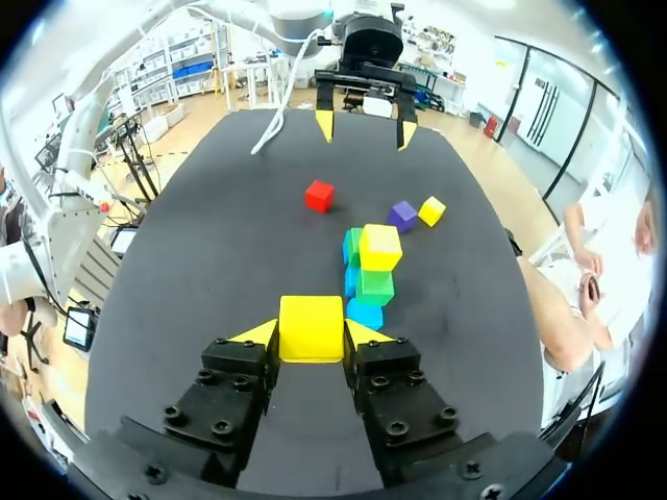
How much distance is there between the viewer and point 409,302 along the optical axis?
9.48 inches

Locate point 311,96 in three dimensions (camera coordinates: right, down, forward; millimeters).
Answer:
(-131, -2251, 2848)

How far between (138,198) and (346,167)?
72.69 inches

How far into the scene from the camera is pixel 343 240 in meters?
0.290

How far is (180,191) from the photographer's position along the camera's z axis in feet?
1.090

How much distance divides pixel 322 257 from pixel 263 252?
7.4cm

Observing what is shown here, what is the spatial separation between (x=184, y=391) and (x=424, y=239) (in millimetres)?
366

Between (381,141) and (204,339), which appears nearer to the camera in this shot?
(204,339)

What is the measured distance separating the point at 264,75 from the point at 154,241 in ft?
13.392

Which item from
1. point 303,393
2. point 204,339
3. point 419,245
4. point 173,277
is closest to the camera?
point 303,393

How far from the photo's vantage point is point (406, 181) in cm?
38.2

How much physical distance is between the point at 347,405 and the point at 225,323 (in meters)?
0.153

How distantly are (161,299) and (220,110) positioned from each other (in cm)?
317.6

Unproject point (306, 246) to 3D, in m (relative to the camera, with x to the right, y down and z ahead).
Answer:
(-0.016, 0.005, 0.281)

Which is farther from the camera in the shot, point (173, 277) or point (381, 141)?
point (381, 141)

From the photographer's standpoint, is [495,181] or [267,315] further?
[495,181]

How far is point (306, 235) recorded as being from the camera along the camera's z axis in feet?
0.953

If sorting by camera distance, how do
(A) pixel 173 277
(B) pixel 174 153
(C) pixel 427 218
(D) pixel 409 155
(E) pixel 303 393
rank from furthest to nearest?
1. (B) pixel 174 153
2. (D) pixel 409 155
3. (C) pixel 427 218
4. (A) pixel 173 277
5. (E) pixel 303 393

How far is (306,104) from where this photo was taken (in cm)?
259.0

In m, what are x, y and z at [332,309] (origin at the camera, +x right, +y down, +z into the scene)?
(0.006, 0.032, 0.102)

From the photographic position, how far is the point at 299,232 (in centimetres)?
29.2

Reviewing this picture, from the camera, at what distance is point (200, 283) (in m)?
0.236

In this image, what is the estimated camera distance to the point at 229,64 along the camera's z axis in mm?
2707
